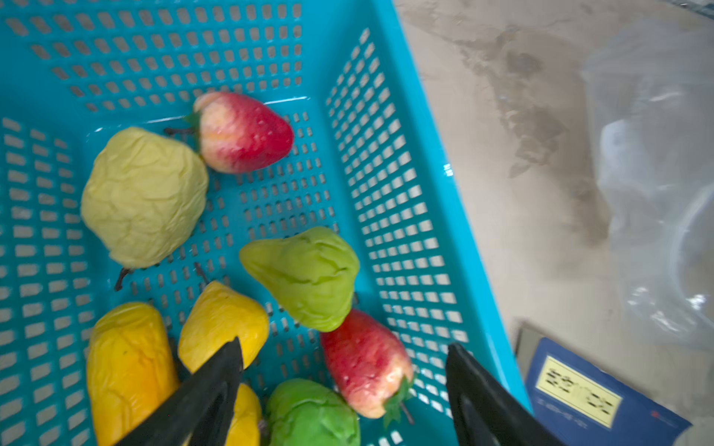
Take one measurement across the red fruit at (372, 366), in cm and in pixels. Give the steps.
Physical size ≈ 5.3 cm
Opposite edges: (340, 391), (402, 344)
Size in pixels = sqrt((402 - 340)^2 + (391 - 344)^2) = 78 px
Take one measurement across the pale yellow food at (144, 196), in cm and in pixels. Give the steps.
Physical size ≈ 8.1 cm
Opposite edges: (120, 263), (166, 137)
Size in pixels = sqrt((166 - 120)^2 + (263 - 137)^2) = 134 px
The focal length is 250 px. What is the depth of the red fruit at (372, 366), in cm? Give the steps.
Depth = focal length * physical size / size in pixels = 250 * 5.3 / 78 = 17.0 cm
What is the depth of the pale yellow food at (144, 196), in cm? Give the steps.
Depth = focal length * physical size / size in pixels = 250 * 8.1 / 134 = 15.1 cm
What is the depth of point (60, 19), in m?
0.142
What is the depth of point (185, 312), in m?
0.187
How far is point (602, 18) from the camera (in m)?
0.379
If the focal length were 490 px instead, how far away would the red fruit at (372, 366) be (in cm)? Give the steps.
Depth = focal length * physical size / size in pixels = 490 * 5.3 / 78 = 33.3 cm
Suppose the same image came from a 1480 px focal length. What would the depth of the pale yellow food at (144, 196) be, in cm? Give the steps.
Depth = focal length * physical size / size in pixels = 1480 * 8.1 / 134 = 89.5 cm
